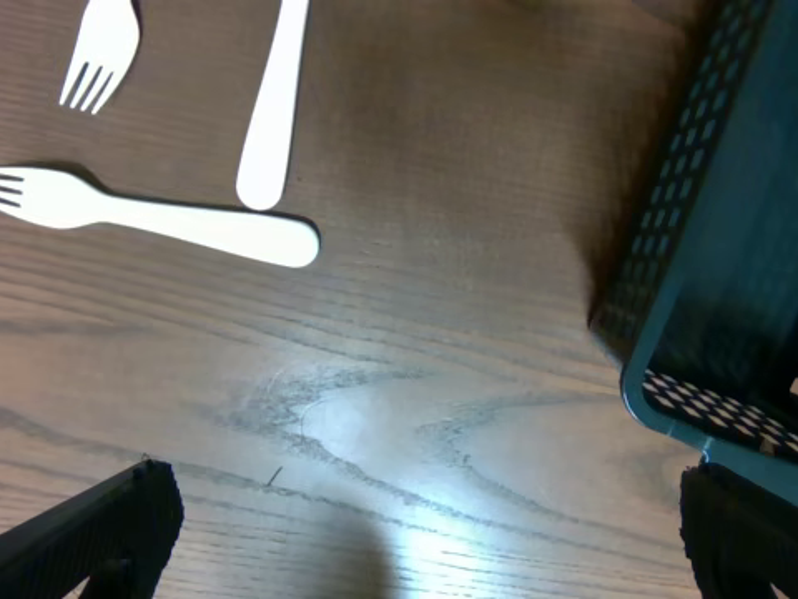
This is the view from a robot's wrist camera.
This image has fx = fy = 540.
Ignoring the half of the frame that the white handle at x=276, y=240 is in, which half remains to look at, right or left?
1) left
2) right
Answer: 2) right
Would nudging the white handle a little to the left in the camera's view make the gap between the white handle and the gripper larger or smaller?
1) smaller
2) larger
Answer: 2) larger
